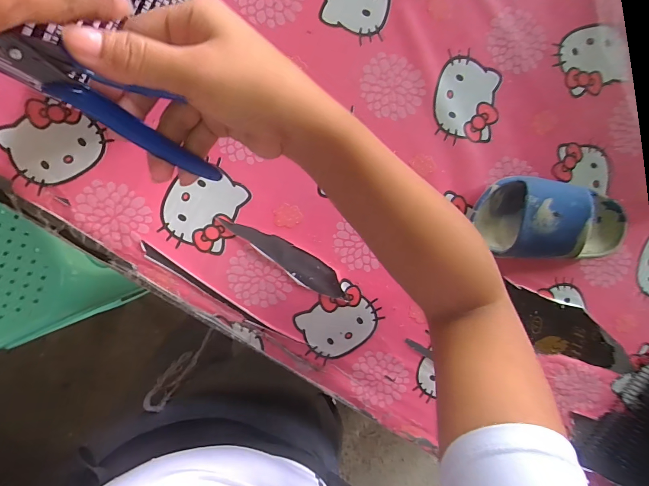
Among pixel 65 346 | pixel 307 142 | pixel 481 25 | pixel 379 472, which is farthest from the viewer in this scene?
pixel 379 472

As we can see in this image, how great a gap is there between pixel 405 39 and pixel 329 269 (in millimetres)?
246

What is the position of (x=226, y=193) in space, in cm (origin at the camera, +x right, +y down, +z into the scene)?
(-9.7, -4.8, 33.8)

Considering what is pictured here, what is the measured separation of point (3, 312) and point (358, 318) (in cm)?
60.3

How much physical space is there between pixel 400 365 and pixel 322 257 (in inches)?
5.94

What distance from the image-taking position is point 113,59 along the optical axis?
0.156m

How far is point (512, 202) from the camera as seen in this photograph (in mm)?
365

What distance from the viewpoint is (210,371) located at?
0.485 meters

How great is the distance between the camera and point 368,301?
36.8cm

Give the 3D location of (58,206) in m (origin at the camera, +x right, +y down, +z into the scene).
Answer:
(-0.245, -0.034, 0.316)

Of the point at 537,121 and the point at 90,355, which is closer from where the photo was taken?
the point at 537,121

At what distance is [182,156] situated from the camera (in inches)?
8.46

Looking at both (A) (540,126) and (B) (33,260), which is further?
(B) (33,260)

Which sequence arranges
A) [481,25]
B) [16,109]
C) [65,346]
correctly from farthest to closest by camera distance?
[65,346] > [481,25] > [16,109]

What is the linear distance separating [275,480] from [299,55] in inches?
15.47

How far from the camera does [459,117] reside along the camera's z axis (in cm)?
35.9

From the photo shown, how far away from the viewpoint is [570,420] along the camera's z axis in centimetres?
41.5

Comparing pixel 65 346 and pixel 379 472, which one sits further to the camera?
pixel 379 472

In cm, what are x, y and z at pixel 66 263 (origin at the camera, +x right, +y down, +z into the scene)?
(-43.5, 3.5, 57.7)

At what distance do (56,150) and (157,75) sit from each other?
225mm

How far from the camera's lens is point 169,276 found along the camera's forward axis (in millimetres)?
337

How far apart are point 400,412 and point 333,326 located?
125mm

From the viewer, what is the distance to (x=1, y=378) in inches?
44.29
